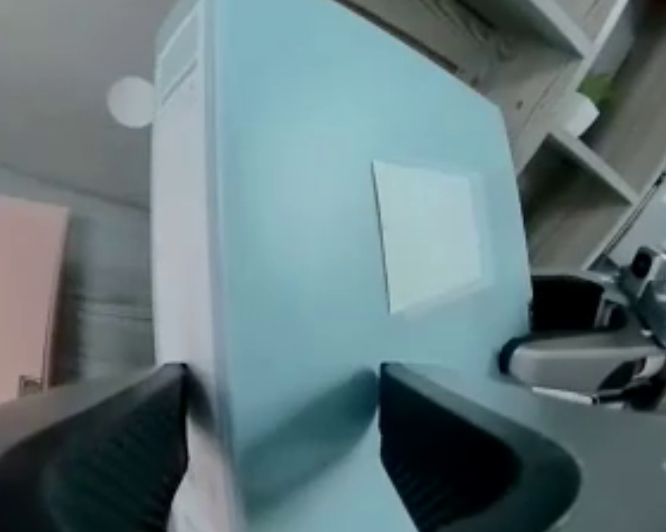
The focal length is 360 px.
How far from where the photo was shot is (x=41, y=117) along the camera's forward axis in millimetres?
254

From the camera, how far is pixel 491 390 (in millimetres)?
77

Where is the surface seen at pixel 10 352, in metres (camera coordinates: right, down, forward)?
(-0.156, 0.051, 0.139)

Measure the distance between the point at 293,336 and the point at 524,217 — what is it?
54.7cm

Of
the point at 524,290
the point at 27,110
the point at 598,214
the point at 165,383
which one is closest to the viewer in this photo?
the point at 165,383

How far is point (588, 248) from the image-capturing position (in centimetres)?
44.5

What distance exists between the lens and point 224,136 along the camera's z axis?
7.9 cm

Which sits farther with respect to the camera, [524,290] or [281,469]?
[524,290]

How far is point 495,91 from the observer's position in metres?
0.303

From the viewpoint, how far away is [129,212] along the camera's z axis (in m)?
0.341

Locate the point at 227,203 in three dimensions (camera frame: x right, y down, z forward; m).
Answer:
(-0.024, -0.014, 0.079)

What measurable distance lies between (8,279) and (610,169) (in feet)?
1.727

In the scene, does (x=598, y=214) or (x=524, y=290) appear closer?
(x=524, y=290)

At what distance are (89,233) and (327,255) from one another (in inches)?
11.76

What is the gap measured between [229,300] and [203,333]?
0.039 ft

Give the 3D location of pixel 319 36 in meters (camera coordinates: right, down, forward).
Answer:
(-0.002, -0.069, 0.095)

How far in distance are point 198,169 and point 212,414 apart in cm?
6.0

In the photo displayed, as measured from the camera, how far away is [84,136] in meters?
0.282

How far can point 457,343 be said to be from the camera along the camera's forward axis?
0.454 ft

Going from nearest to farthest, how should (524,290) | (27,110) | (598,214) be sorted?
(524,290) < (27,110) < (598,214)

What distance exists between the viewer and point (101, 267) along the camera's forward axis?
0.904ft

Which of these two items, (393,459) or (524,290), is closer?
(393,459)

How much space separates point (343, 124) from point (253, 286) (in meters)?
0.055
